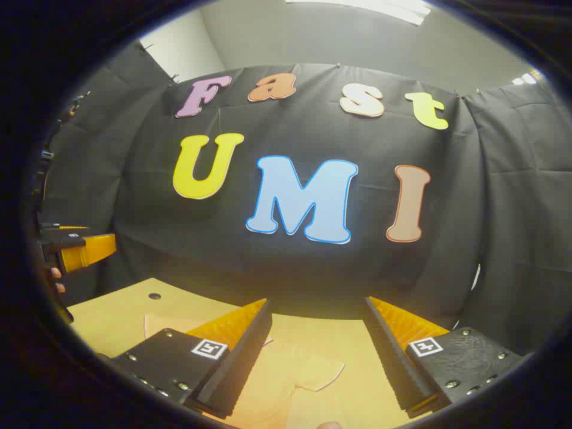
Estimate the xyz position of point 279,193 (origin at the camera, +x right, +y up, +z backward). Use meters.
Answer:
(-0.021, 0.078, -0.620)

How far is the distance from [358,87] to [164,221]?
1072 millimetres

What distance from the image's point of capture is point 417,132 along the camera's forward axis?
0.57m

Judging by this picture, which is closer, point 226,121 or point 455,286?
point 455,286

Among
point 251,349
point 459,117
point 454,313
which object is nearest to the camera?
point 251,349

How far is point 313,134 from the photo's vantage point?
2.092 feet

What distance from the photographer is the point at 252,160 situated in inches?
25.82

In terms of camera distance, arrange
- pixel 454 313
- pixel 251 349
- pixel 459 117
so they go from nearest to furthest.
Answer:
pixel 251 349, pixel 454 313, pixel 459 117

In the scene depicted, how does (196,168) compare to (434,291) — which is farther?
(196,168)

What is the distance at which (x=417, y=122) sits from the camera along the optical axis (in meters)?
0.57

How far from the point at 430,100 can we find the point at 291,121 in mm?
710

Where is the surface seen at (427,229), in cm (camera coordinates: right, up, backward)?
(49.4, -5.9, -53.5)

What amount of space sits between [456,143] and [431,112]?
8.04 inches

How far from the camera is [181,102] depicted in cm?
78.4

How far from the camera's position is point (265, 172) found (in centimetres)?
63.8

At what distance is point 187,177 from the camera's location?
2.236ft

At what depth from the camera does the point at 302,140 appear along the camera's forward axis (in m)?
0.64

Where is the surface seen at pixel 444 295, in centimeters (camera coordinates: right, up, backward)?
(57.9, -35.1, -46.7)

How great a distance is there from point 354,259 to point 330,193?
0.25m

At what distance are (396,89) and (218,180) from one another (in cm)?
93.2

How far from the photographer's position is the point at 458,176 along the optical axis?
501 millimetres

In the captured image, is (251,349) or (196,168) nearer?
(251,349)

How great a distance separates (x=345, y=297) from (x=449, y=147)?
0.80 metres
